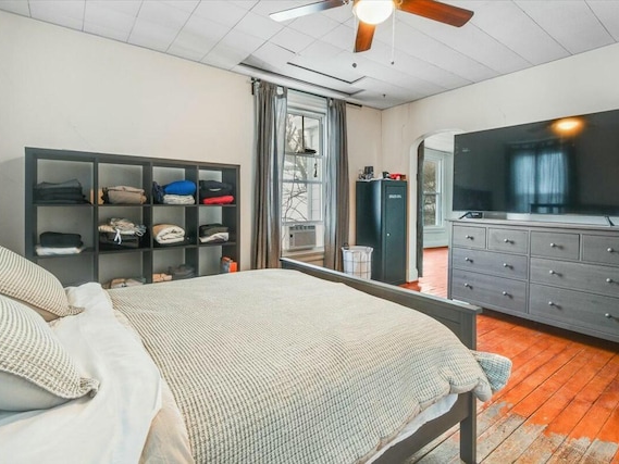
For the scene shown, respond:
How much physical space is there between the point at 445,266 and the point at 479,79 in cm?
345

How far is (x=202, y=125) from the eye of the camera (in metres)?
3.59

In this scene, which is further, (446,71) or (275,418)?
(446,71)

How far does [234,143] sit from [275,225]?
40.0 inches

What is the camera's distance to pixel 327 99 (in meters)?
4.50

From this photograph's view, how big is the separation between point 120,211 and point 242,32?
75.1 inches

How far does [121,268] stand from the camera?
3213 millimetres

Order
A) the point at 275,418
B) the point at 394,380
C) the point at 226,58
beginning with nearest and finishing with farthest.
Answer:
the point at 275,418 → the point at 394,380 → the point at 226,58

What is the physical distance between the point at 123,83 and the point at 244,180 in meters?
1.41

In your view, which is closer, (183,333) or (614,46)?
(183,333)

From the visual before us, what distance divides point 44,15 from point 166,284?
2415mm

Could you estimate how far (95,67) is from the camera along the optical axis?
302 centimetres

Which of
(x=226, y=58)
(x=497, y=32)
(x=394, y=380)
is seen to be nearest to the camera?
(x=394, y=380)

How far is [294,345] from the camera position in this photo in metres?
1.11

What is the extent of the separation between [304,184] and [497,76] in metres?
2.58

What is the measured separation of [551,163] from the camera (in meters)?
3.07

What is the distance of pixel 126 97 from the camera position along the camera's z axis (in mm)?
3166

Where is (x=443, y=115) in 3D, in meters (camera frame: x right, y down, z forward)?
(1.72, -1.49, 4.31)

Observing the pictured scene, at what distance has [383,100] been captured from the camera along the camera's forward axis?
4665mm

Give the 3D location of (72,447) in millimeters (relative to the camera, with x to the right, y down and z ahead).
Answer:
(-446, 406, 664)

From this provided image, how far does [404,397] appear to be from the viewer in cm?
112

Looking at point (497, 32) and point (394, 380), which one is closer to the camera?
point (394, 380)

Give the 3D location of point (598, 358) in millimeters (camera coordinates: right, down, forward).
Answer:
(2196, 957, 2503)
